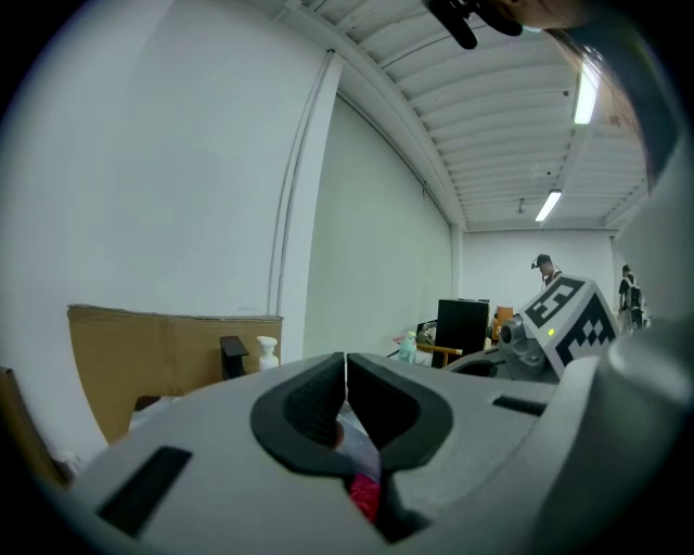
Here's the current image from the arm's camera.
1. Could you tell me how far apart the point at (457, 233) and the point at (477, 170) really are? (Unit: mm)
1871
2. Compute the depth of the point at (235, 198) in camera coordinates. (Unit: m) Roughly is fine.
0.40
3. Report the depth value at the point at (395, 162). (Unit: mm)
1540
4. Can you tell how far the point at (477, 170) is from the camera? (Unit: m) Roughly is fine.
1.99
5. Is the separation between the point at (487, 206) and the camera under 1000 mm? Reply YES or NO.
NO
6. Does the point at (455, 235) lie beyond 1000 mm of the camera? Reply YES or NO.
YES
